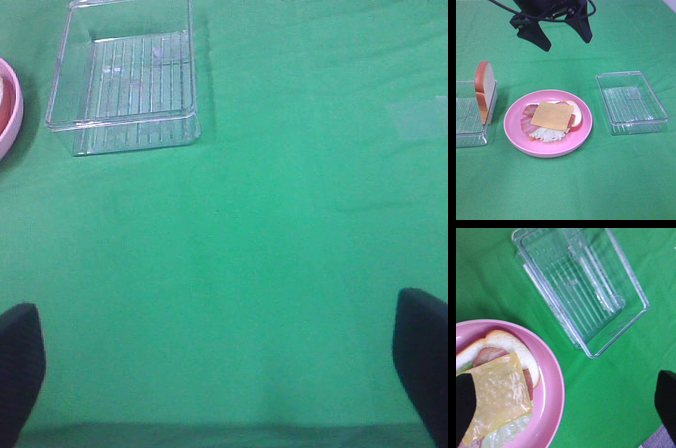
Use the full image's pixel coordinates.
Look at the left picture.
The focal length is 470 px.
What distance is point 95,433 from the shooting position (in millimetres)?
312

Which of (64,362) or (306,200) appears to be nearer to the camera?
(64,362)

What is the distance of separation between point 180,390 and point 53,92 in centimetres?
27.7

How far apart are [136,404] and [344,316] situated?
15.6 cm

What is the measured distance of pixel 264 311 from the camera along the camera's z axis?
0.34m

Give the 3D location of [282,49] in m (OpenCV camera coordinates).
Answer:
(0.062, -0.183, 0.490)

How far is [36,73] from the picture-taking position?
1.642ft

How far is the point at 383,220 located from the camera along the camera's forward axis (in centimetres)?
37.6

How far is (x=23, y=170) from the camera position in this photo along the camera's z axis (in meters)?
0.43

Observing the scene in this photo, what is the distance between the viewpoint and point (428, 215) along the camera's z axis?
0.38 m

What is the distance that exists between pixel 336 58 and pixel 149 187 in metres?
0.24

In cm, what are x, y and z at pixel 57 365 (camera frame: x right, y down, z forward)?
(-11.9, 10.1, 33.6)

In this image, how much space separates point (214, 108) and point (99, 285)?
0.20m

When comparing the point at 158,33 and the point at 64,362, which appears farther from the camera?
the point at 158,33

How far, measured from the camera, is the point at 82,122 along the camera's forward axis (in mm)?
403

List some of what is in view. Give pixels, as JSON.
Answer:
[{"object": "clear scrap", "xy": [435, 117]}]

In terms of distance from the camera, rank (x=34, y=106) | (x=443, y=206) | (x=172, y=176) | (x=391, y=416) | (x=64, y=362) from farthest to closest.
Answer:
(x=34, y=106)
(x=172, y=176)
(x=443, y=206)
(x=64, y=362)
(x=391, y=416)

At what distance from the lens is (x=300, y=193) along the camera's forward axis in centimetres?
39.4
